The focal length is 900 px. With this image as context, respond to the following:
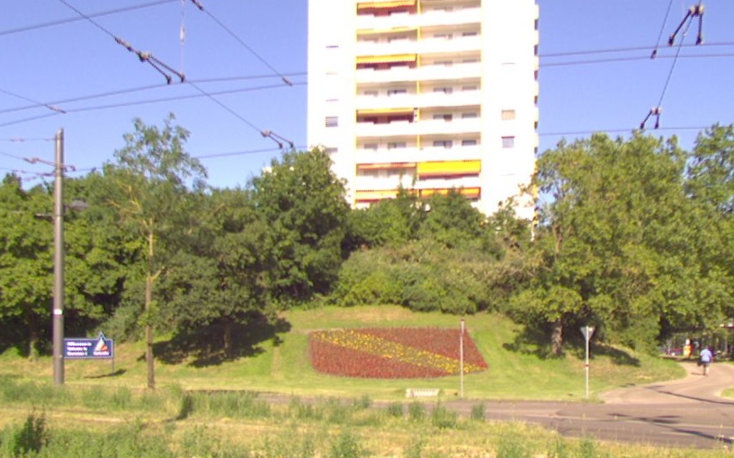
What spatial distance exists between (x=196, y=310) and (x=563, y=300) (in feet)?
58.3

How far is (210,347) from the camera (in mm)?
49818

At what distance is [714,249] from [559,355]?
28.1 metres

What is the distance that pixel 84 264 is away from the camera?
54.5m

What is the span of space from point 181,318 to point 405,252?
18.4 m

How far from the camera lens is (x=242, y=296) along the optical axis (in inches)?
1729

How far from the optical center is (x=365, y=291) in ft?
177

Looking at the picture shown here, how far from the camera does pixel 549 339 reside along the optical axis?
51.2 meters

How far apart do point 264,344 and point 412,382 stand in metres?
10.9

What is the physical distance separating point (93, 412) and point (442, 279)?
115 feet

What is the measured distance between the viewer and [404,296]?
2097 inches

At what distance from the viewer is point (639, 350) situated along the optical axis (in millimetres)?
59122

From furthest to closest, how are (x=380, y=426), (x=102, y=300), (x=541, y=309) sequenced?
(x=102, y=300)
(x=541, y=309)
(x=380, y=426)

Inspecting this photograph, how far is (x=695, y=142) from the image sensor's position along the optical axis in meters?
77.6

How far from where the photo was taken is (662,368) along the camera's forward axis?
54.7m

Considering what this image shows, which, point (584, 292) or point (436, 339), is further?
point (584, 292)

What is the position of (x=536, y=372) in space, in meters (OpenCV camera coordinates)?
(8.60, 7.10, 45.13)

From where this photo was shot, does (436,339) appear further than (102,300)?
No

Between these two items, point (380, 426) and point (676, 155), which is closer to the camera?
point (380, 426)

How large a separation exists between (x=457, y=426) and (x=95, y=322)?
4246 cm

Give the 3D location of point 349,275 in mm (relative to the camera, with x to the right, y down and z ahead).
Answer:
(-1053, 2778, 54639)

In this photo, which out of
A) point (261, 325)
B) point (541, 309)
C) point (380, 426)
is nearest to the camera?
point (380, 426)

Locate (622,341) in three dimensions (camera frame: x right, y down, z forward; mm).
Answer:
(16730, 7263, 58632)
